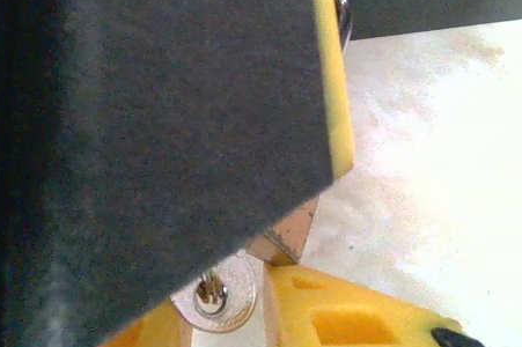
Tell me the sideways offset of the key @ (x=225, y=294) relative to the end effector.
Answer: Left by 1mm
you're the gripper. is the padlock @ (x=287, y=235) less than 10mm from your fingertips?
a) Yes
b) No
Answer: b) No
